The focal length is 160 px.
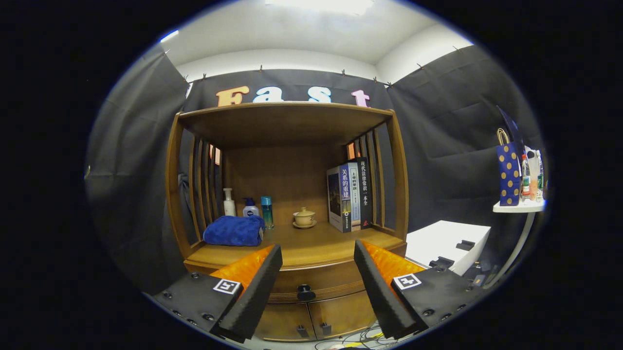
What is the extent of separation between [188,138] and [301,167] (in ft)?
3.17

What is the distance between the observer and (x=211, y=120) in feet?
1.00

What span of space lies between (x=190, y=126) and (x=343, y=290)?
0.63m

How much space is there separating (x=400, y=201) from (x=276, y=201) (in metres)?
0.46

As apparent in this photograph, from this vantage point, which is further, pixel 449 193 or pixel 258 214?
pixel 449 193

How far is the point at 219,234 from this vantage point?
1.179 ft

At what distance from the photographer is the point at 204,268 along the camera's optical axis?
0.774 ft

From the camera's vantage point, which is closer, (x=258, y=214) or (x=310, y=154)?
(x=258, y=214)

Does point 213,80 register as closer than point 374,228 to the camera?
No

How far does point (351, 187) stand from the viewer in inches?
19.70

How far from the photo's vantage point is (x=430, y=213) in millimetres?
1049

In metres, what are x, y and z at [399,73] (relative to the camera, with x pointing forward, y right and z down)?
(1.217, 0.959, -1.440)

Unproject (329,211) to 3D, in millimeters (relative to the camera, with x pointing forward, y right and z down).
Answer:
(631, 52, 137)

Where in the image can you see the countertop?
(302, 248)

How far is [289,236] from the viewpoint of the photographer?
485mm

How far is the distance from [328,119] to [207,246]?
0.54 metres

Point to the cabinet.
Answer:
[291, 321]

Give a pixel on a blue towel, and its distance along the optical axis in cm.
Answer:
[234, 231], 38.0 cm

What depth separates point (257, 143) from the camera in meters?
0.56

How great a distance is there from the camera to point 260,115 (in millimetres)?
341

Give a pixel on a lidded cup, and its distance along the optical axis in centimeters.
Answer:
(304,218), 55.6 centimeters
